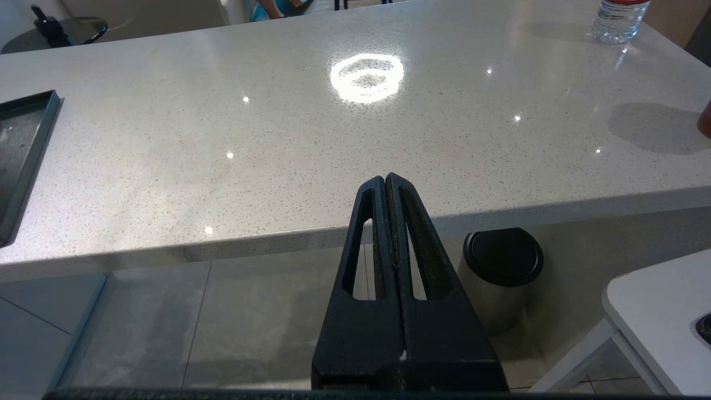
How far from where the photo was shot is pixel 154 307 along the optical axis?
48.59 inches

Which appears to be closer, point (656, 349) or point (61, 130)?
point (656, 349)

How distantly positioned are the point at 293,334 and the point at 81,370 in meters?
0.677

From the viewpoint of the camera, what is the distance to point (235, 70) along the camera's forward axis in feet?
2.080

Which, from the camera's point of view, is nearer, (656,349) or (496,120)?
(656,349)

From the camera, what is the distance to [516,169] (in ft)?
1.357

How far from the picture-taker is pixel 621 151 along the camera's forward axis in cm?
41.5

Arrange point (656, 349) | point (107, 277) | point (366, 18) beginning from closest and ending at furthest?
point (656, 349)
point (366, 18)
point (107, 277)

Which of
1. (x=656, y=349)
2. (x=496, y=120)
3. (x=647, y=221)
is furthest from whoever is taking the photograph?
(x=647, y=221)

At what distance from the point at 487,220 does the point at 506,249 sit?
611mm

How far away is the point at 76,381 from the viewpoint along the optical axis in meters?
1.097

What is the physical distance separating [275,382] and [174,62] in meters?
0.883

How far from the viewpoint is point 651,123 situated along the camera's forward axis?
0.439 meters

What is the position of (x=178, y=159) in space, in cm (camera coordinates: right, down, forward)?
(-24.5, -6.2, 48.7)

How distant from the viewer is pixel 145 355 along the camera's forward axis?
1.129 metres

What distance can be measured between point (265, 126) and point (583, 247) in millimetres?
723

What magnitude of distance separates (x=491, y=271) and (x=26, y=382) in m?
1.270

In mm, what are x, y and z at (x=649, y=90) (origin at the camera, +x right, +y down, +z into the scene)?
(405, -159, 482)

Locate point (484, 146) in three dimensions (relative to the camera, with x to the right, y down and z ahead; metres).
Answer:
(0.161, -0.073, 0.444)

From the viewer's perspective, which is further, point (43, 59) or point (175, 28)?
point (175, 28)

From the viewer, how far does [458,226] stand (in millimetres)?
392

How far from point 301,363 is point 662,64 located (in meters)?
1.079

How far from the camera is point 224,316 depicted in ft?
3.907
